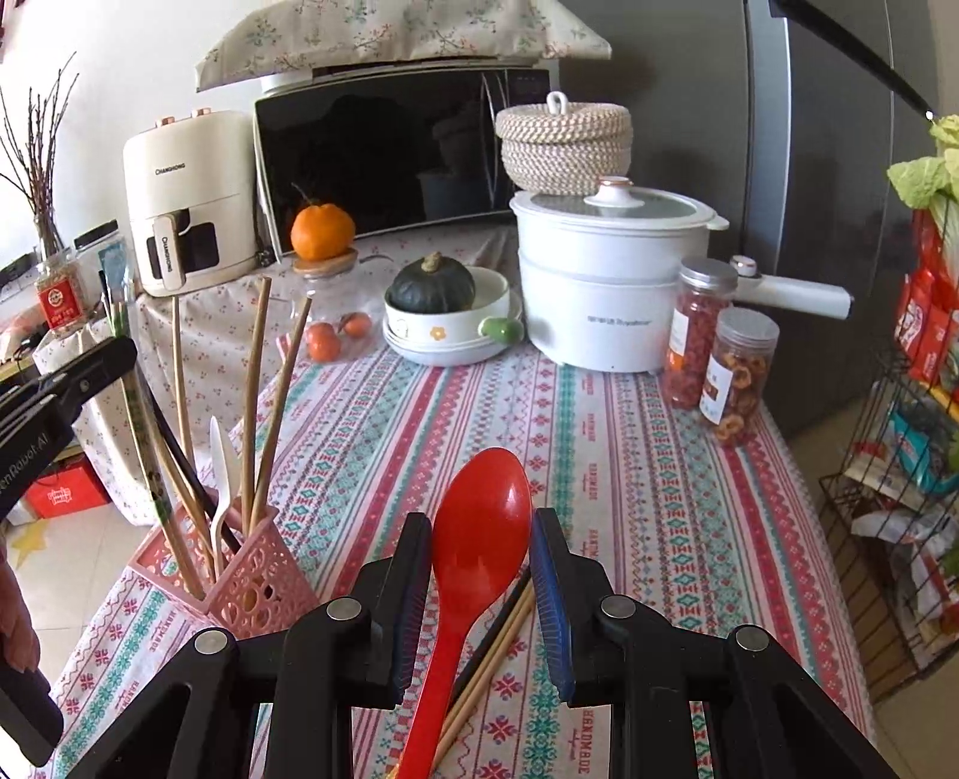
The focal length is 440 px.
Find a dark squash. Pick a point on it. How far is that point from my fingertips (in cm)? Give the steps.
Where the fingertips would meet: pixel (485, 524), depth ≈ 12.9 cm
Dark squash: pixel (432, 281), depth ≈ 48.8 cm
Forward = object depth - fingertip depth = 48.8 - 12.9 = 35.9 cm
Right of the fingertips ≈ -5.7 cm
Down from the fingertips ≈ -17.4 cm
Straight-line distance = √(forward² + right² + down²) = √(35.9² + (-5.7)² + (-17.4)²) = 40.3 cm
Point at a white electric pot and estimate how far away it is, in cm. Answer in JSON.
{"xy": [599, 287], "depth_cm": 41.6}
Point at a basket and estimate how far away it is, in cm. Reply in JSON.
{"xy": [252, 581], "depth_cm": 20.3}
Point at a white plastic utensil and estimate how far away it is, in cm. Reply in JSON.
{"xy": [223, 473], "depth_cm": 21.0}
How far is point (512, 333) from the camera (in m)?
0.455
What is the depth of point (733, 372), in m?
0.337
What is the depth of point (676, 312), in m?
0.391
